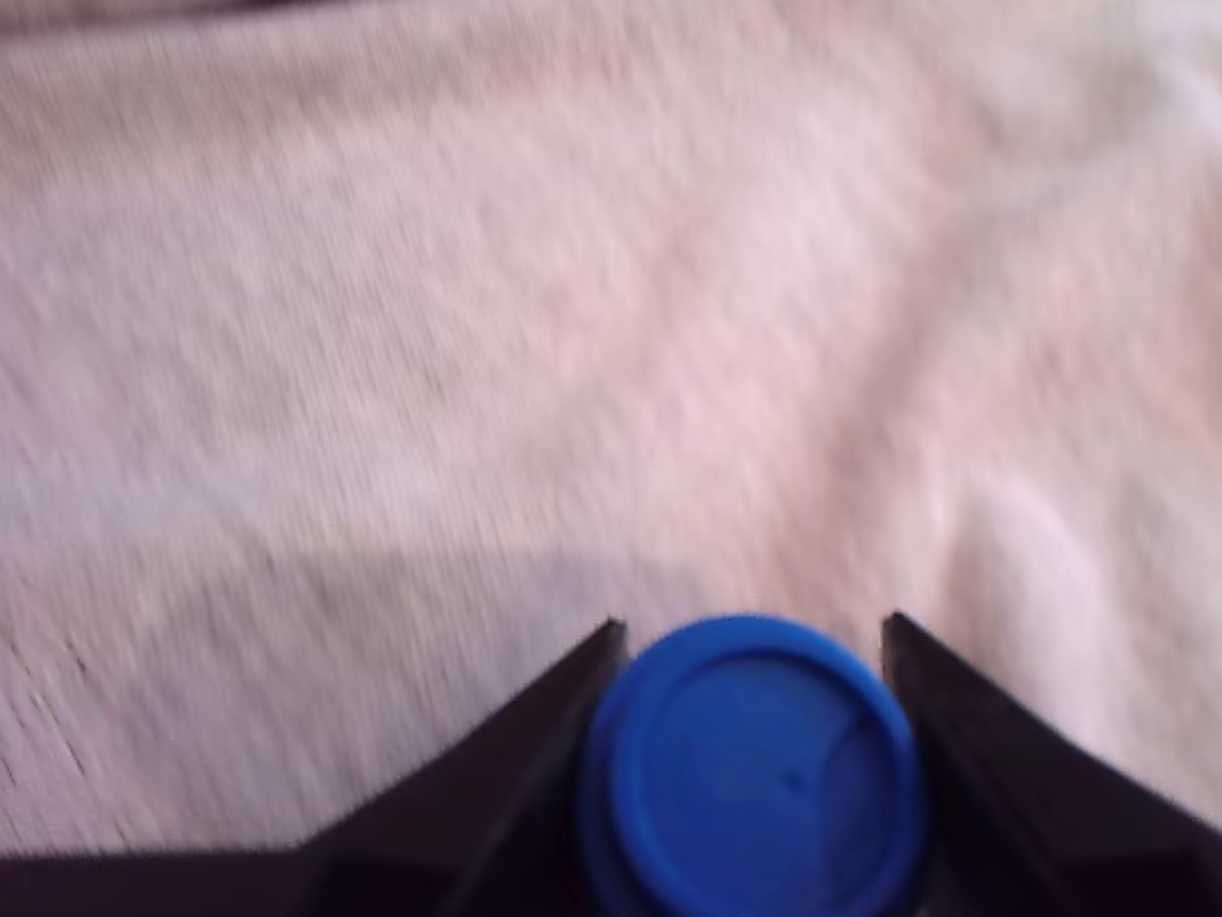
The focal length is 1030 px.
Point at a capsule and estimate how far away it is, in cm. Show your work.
Pixel: (756, 781)
Opposite edges: (579, 786), (922, 786)
Size in pixels = 922 - 579 = 343 px
True size ≈ 3.3 cm
Depth = focal length · true size / size in pixels = 1030 · 3.3 / 343 = 9.9 cm
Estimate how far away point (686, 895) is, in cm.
8.8
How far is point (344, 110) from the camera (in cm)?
20.4
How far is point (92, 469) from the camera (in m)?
0.159
